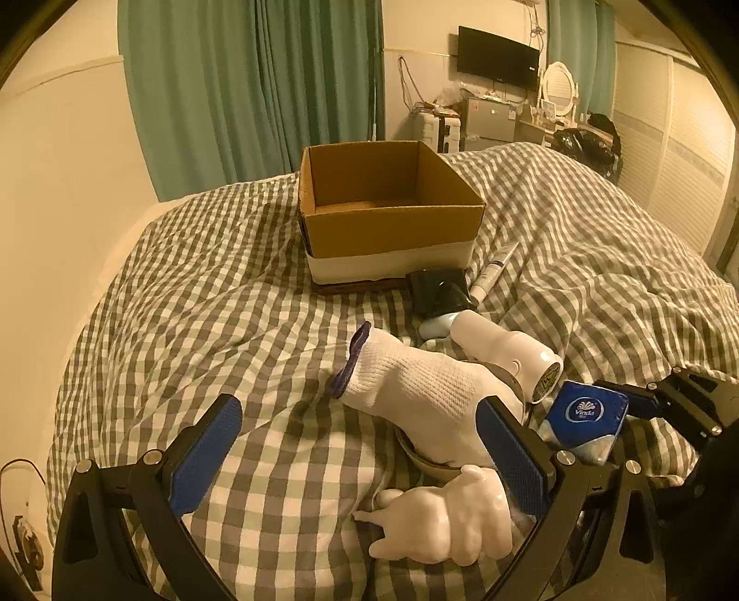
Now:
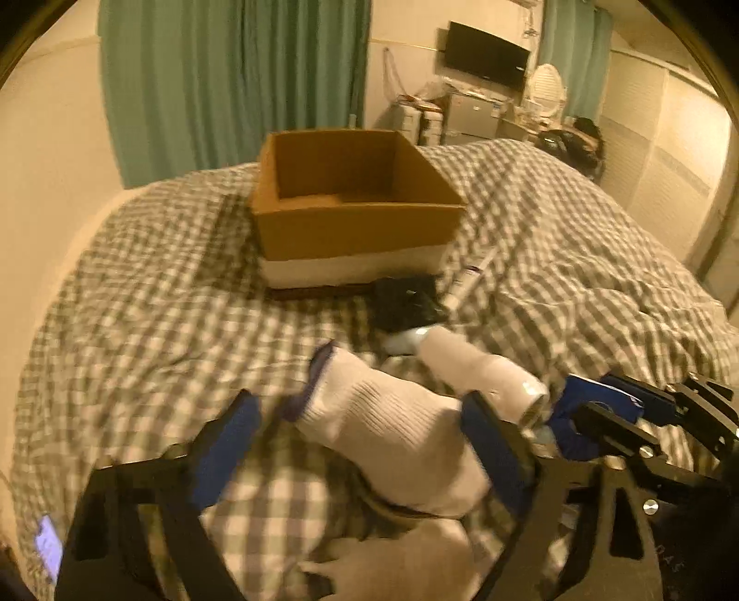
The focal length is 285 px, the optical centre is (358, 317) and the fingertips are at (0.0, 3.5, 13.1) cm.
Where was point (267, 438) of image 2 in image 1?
[324, 403]
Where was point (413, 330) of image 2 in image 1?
[445, 316]
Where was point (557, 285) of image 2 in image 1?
[571, 272]
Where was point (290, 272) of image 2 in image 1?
[334, 269]
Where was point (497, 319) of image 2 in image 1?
[518, 305]
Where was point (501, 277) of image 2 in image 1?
[521, 269]
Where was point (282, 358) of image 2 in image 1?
[330, 341]
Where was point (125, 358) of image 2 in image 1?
[189, 340]
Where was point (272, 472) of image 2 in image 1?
[329, 429]
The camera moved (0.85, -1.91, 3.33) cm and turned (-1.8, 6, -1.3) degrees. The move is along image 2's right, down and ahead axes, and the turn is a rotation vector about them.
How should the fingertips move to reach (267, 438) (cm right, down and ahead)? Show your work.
Match in image 1: (324, 403)
Lens distortion: too large to triangulate
Depth ≈ 14.1 cm
Right of the camera ≈ -5.0 cm
Down from the camera ≈ 6.7 cm
Offset = (right, down, depth) - fingertips = (-5.0, 6.7, 14.1) - (0.0, 3.5, 13.1) = (-5.0, 3.2, 1.0) cm
Would closing now pinch that exact spot? no
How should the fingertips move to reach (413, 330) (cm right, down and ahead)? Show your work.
Match in image 1: (445, 316)
Lens distortion: small
Without the rotation = (445, 316) rotated by (1.8, -6, 1.3) degrees = (413, 309)
Shift in y = 309 - 330 = -21 px
Pixels from centre = 309 - 317 = -8 px
Depth = (focal length × move down - pixels from centre × move ahead) / shift = (285 × (-1.91) - (-8) × 3.33) / (-21) = (-544.35 - (-26.64)) / (-21) = -517.71 / (-21) = 24.7 cm
Right of the camera = (x - centre x) × depth / focal length = (413 - 358) × 24.7 / 285 = 4.8 cm
Down from the camera = (y - centre y) × depth / focal length = (330 - 317) × 24.7 / 285 = 1.1 cm
Offset = (right, down, depth) - fingertips = (4.8, 1.1, 24.7) - (0.0, 3.5, 13.1) = (4.8, -2.4, 11.6) cm
Would closing now pinch that exact spot? no
